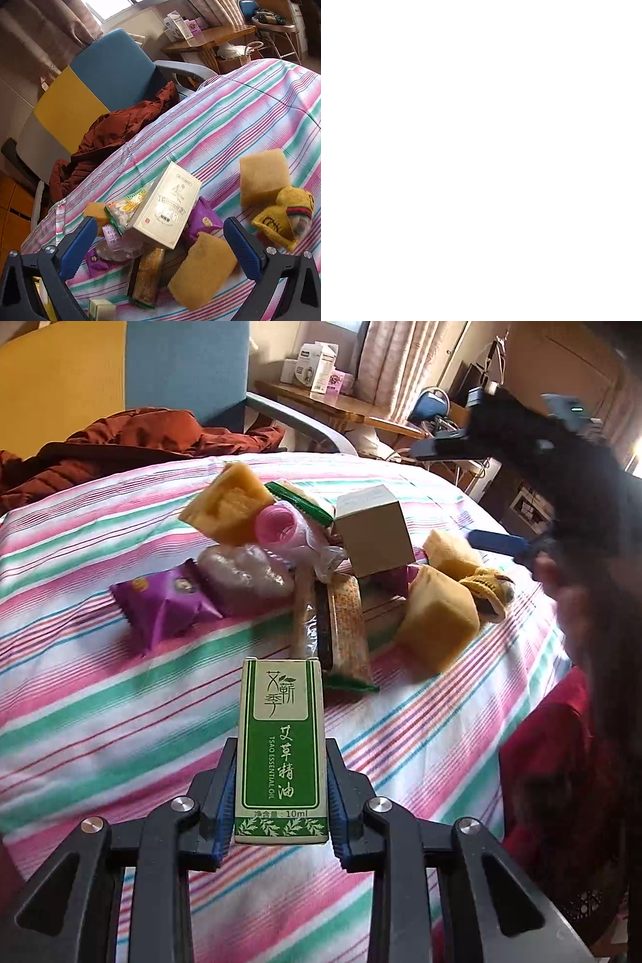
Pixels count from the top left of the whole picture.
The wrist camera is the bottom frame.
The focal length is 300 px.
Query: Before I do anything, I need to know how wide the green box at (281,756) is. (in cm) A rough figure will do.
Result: 3
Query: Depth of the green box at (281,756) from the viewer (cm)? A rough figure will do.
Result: 10
